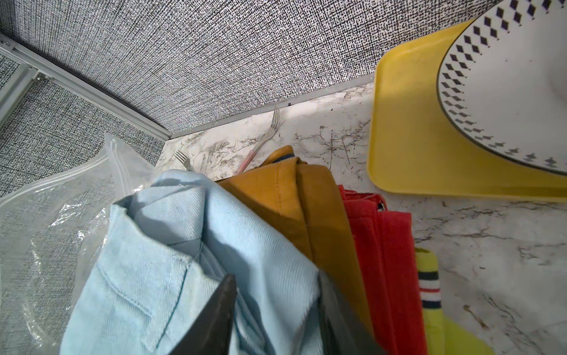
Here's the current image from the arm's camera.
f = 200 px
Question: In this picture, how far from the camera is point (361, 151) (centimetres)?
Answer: 29.8

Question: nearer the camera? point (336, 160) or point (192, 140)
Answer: point (336, 160)

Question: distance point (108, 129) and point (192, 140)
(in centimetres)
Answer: 31.8

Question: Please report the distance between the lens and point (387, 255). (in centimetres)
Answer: 12.6

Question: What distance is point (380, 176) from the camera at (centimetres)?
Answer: 25.9

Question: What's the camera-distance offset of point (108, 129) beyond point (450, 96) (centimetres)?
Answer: 49.5

